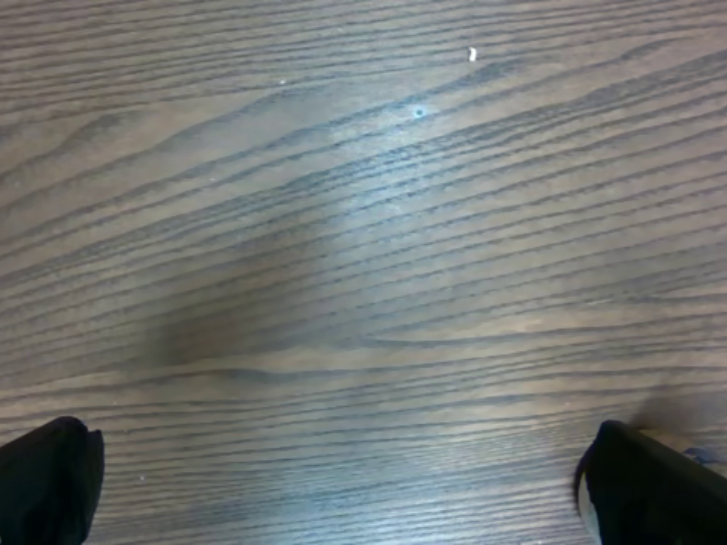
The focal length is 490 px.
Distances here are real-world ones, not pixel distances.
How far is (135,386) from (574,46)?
0.857 ft

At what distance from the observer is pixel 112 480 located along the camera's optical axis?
0.751ft

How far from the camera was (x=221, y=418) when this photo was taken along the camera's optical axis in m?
0.232

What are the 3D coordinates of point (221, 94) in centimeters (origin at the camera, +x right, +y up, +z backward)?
(-6.5, 8.1, -22.0)

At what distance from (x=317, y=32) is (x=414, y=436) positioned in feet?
0.642

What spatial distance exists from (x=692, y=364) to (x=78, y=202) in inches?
12.05

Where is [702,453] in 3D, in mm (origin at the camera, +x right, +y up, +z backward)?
(167, -90, -253)

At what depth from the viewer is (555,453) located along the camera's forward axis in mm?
249

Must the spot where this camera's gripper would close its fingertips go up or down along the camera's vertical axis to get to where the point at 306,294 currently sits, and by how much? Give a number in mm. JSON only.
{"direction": "up", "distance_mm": 24}

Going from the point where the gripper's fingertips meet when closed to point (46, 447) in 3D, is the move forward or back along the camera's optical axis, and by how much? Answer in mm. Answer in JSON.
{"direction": "back", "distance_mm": 17}

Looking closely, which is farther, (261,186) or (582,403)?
(582,403)

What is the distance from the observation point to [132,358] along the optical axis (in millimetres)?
226

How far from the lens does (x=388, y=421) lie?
0.240 m

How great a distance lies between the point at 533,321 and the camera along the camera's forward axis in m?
0.243

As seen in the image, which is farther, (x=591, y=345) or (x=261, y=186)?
(x=591, y=345)

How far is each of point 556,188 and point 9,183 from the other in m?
0.255

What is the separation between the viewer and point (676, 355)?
25.1cm

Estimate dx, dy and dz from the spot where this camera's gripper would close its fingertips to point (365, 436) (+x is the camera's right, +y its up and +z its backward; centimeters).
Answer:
(0.8, -4.6, -14.4)

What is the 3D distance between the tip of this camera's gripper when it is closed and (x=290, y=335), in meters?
0.140

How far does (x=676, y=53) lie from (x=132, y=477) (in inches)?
12.92

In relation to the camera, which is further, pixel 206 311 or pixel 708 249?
pixel 708 249

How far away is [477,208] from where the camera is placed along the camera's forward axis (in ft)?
0.774

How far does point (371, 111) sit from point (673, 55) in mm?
144

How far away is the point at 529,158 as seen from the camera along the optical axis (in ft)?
0.775

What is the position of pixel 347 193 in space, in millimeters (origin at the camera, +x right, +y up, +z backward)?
(-8, 37, -229)
